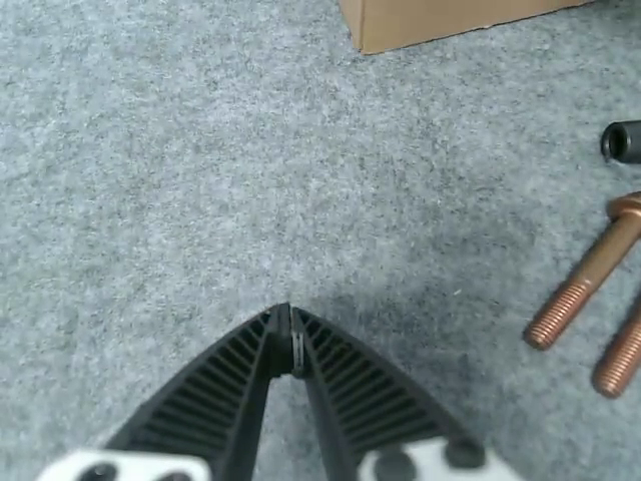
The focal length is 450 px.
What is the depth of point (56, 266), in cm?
18.3
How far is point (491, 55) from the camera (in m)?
0.224
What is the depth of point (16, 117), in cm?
21.5
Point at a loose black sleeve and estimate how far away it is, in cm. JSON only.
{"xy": [623, 140], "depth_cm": 18.9}
